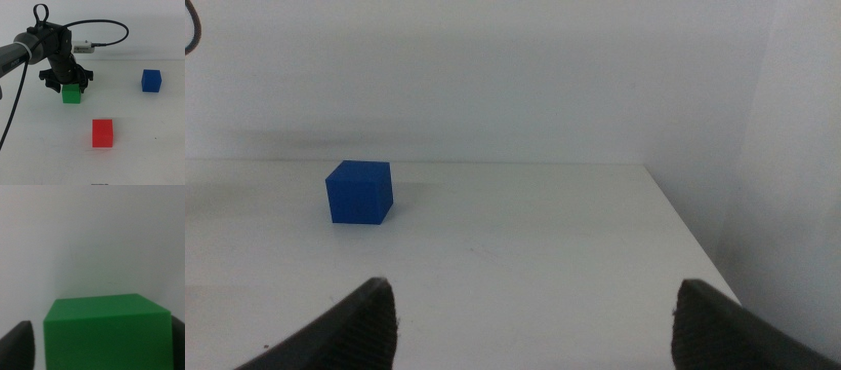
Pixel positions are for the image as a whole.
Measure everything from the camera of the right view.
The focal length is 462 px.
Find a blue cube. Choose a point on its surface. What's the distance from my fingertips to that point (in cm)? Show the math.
Where the fingertips would meet: at (534, 312), depth: about 11.9 cm
Blue cube: at (360, 193), depth: about 48.0 cm
Ahead = object depth - fingertip depth = 48.0 - 11.9 = 36.1 cm
Right of the fingertips: about -15.8 cm
Down from the fingertips: about -2.7 cm
Straight-line distance = sqrt(ahead^2 + right^2 + down^2) = sqrt(36.1^2 + (-15.8)^2 + (-2.7)^2) = 39.5 cm
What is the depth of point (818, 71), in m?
0.50
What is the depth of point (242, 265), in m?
0.42
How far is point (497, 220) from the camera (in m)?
0.51
